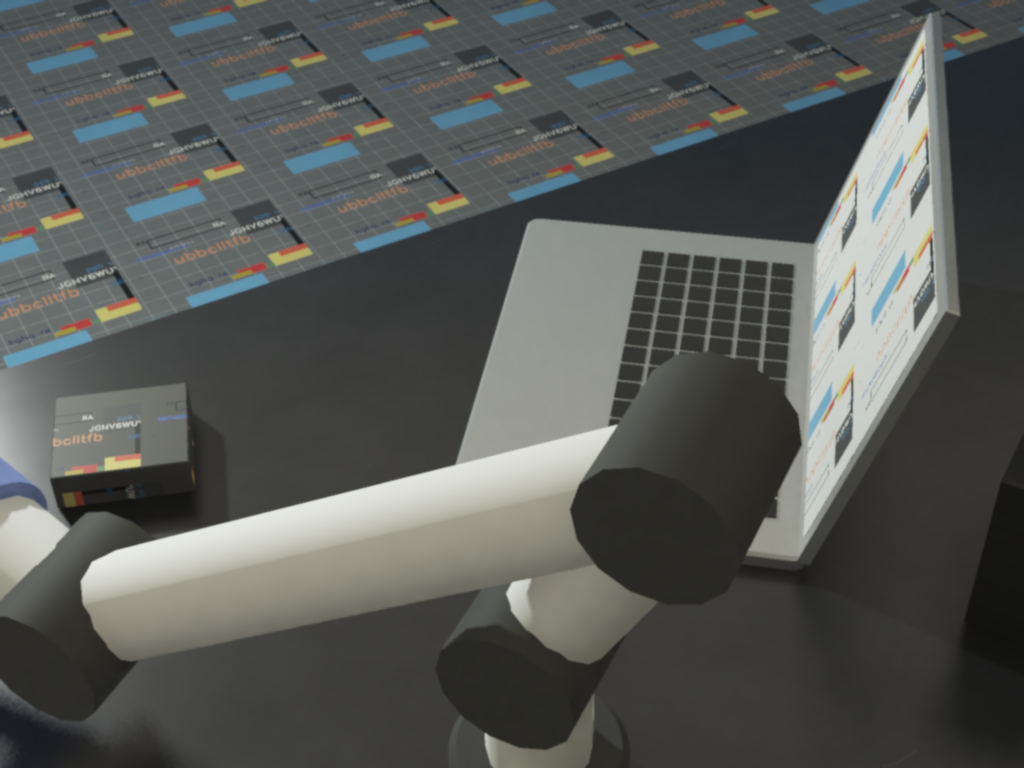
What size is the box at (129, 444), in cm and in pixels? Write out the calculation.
Real size ≈ 8.6 cm
Edge pixels: (52, 453), (192, 437)
Size in pixels = sqrt((192 - 52)^2 + (453 - 437)^2) = 141 px
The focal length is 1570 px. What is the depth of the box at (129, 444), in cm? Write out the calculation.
Depth = focal length * real size / size in pixels = 1570 * 8.6 / 141 = 95.8 cm
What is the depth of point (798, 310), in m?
1.104
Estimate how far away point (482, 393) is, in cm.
104.0
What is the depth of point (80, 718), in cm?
76.3
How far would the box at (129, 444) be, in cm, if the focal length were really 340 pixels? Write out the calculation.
Depth = focal length * real size / size in pixels = 340 * 8.6 / 141 = 20.7 cm
